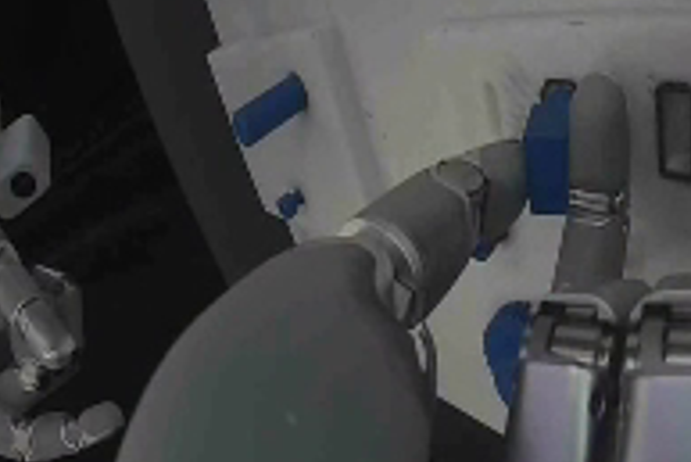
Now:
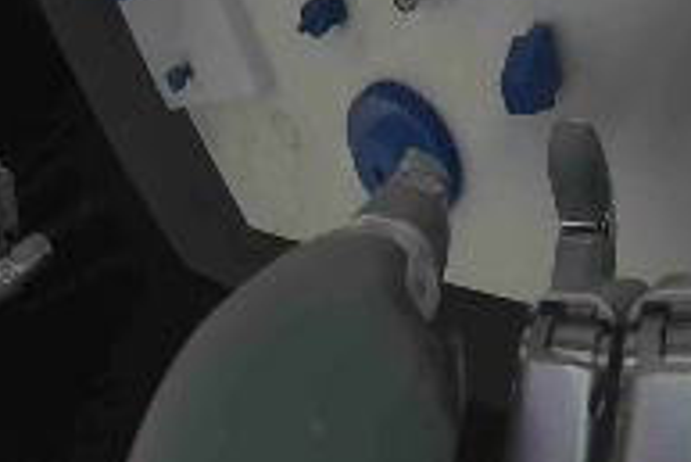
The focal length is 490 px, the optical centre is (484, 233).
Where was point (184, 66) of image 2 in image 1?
[297, 195]
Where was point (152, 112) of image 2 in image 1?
[237, 192]
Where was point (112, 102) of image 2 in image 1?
[190, 158]
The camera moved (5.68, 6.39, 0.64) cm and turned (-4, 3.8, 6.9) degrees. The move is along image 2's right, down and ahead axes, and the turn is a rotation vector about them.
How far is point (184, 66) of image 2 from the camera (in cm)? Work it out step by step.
Same point in image 1: (297, 195)
Lens distortion: too large to triangulate
Estimated depth ≈ 27.6 cm
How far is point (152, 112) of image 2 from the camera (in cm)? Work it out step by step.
Same point in image 1: (237, 192)
Lens distortion: too large to triangulate
Estimated depth ≈ 41.0 cm
